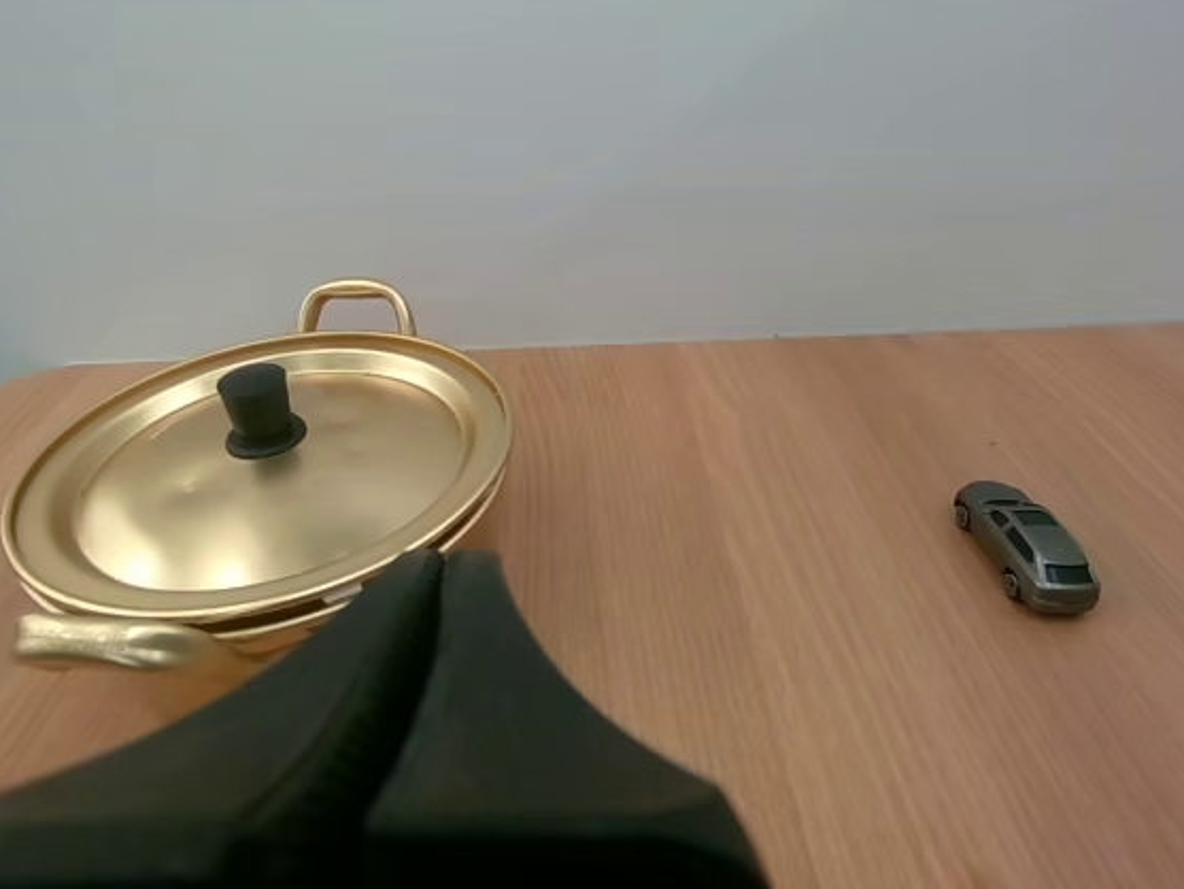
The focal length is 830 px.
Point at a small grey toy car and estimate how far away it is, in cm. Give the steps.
Location: (1032, 545)
Edges: (979, 480), (1076, 615)
Size in the image = √((1076 - 979)² + (615 - 480)²) = 166 px
Real size ≈ 6.5 cm
Distance = focal length × real size / size in the image = 830 × 6.5 / 166 = 32.5 cm
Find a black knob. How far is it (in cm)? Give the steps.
Location: (264, 413)
Edges: (254, 365), (268, 455)
Size in the image = √((268 - 254)² + (455 - 365)²) = 91 px
Real size ≈ 3.1 cm
Distance = focal length × real size / size in the image = 830 × 3.1 / 91 = 28.3 cm
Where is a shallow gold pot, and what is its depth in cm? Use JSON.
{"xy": [258, 485], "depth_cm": 26.3}
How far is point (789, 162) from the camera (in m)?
0.446
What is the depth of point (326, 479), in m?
0.266
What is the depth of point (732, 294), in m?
0.485
